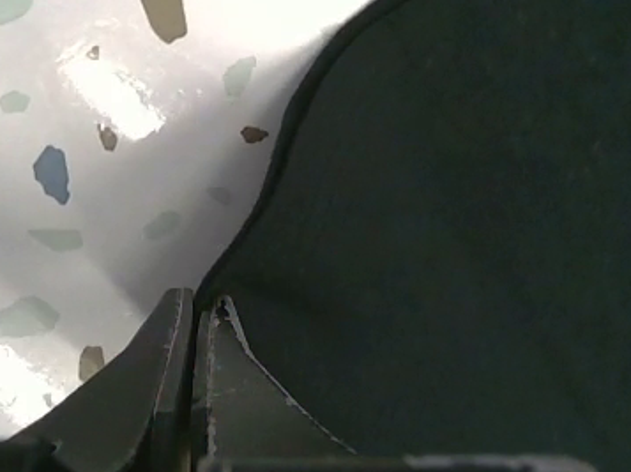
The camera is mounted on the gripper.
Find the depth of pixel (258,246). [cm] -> Approx. 21.8 centimeters
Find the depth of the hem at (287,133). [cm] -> Approx. 21.2 centimeters
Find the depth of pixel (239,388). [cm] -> Approx. 9.2 centimeters
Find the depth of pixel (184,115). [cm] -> Approx. 19.3 centimeters
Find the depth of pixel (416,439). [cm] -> Approx. 27.4 centimeters
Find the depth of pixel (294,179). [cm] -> Approx. 21.8 centimeters
